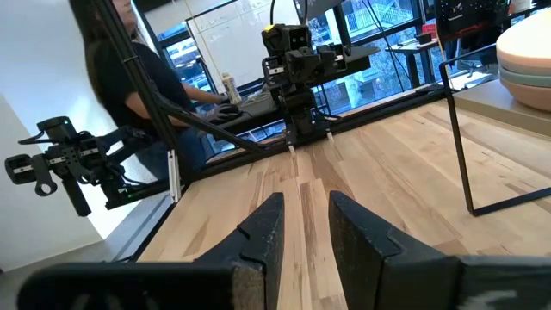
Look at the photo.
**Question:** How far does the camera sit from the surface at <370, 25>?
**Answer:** Around 294.3 centimetres.

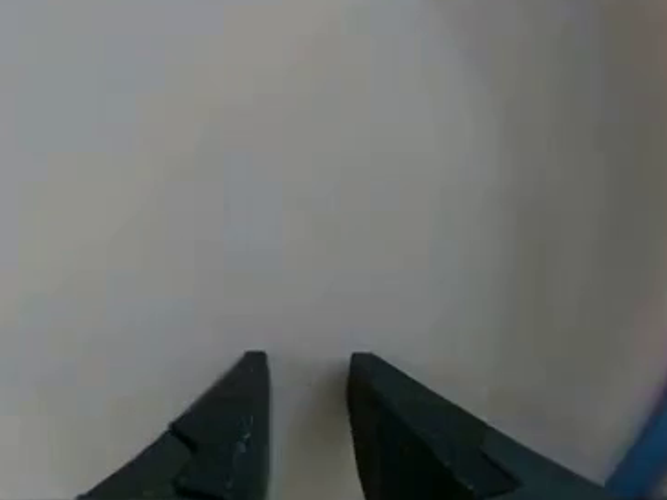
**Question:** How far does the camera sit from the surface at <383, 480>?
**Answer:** Around 8.9 centimetres.

